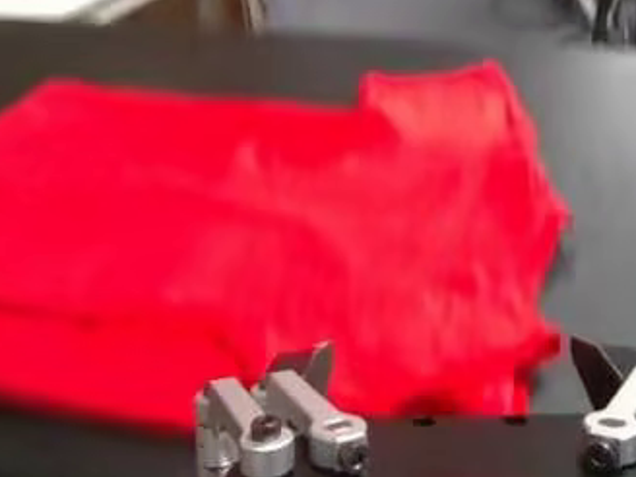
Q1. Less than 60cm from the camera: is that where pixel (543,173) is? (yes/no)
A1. yes

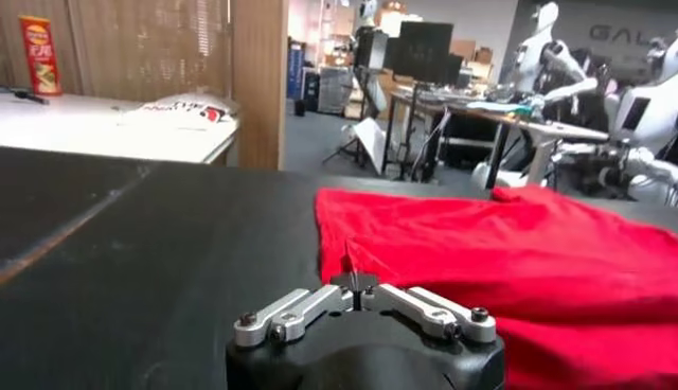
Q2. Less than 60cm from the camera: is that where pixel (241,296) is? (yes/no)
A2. yes

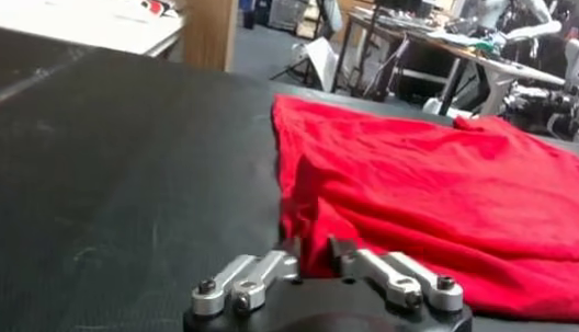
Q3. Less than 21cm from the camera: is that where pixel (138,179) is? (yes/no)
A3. no

